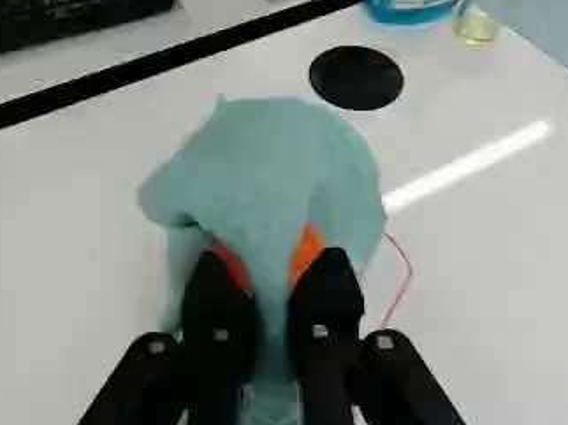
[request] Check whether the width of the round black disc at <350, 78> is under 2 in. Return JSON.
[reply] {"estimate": false}
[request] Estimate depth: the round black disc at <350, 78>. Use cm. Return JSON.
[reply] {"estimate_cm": 40.7}
